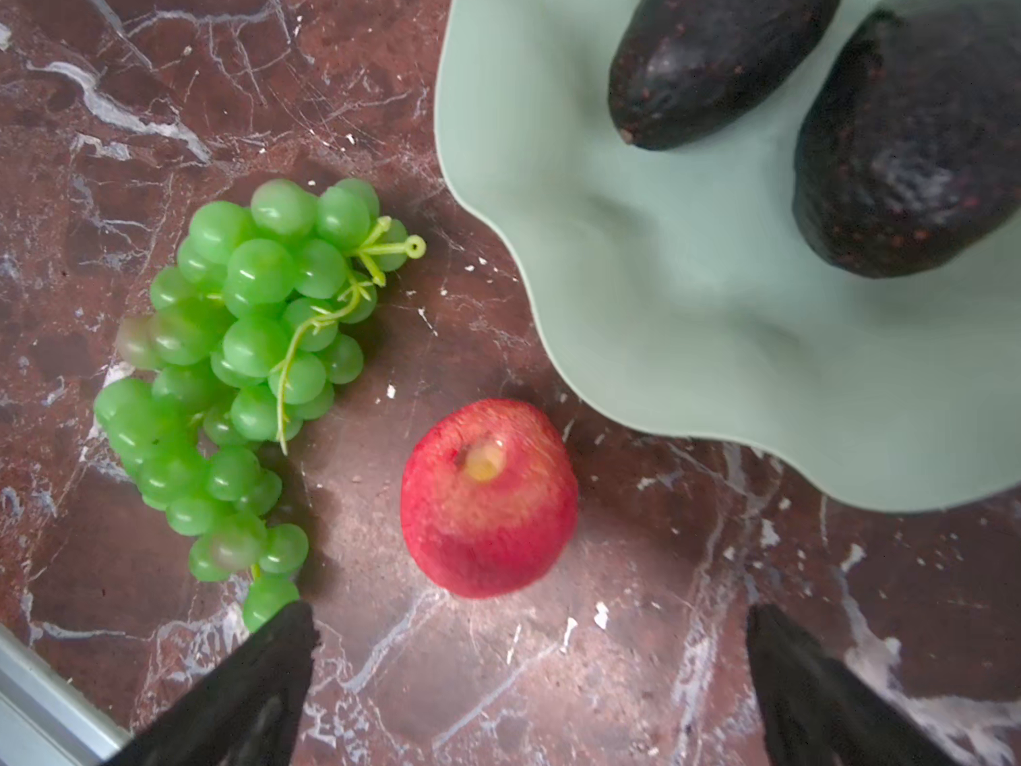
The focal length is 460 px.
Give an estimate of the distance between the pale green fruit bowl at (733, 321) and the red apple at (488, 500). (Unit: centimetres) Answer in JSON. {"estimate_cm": 10.3}
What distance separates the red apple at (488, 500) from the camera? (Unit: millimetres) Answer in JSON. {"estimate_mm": 132}
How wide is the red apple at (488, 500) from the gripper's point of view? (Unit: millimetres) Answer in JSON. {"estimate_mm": 54}
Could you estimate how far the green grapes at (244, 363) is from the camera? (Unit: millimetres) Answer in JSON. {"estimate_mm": 143}
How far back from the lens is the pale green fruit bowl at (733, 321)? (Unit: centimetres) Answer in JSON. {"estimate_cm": 16.2}
